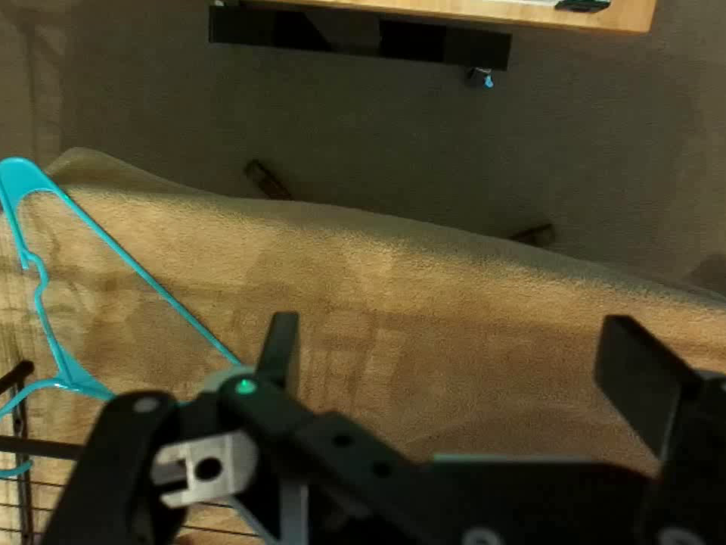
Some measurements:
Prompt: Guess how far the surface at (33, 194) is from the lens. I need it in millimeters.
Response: 574 millimeters

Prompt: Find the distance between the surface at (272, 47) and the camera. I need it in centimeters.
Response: 127.7 centimeters

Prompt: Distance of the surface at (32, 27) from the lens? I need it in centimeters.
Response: 129.4 centimeters

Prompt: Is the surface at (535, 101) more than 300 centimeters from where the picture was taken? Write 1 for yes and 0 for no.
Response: 0

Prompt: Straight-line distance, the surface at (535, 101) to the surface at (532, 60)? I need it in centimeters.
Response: 8.8 centimeters

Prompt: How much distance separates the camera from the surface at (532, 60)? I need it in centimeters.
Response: 126.7 centimeters

